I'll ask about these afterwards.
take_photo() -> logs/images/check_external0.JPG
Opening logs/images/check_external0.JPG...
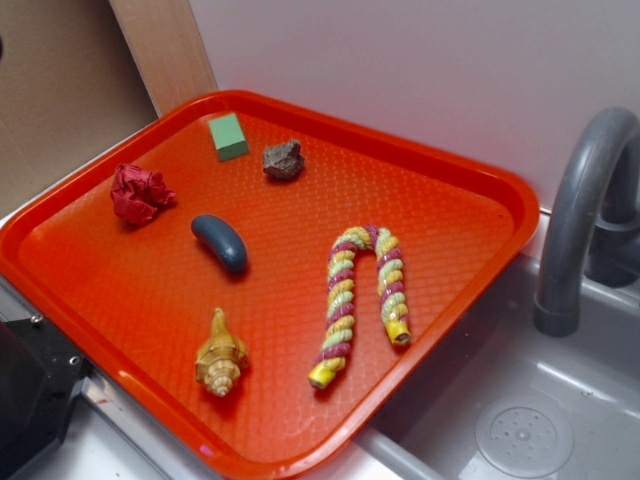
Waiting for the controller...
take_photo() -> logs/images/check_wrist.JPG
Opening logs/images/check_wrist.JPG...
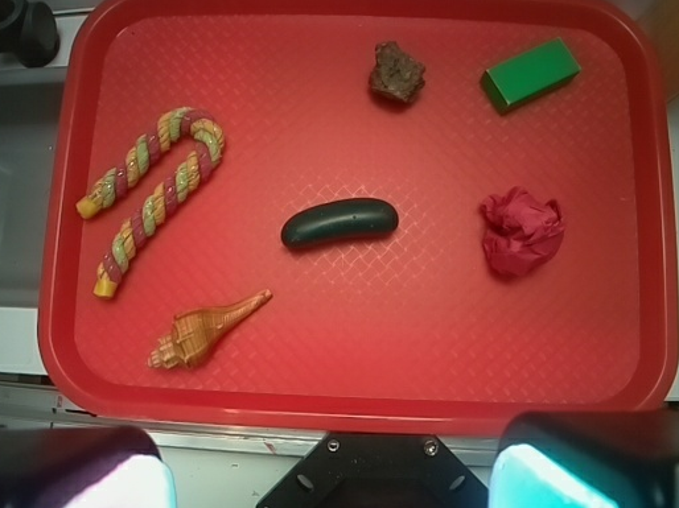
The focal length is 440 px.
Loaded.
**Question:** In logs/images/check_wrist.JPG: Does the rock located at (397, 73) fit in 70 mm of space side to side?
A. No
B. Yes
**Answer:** B

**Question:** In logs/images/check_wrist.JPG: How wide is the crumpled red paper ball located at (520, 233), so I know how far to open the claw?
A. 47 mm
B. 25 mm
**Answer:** A

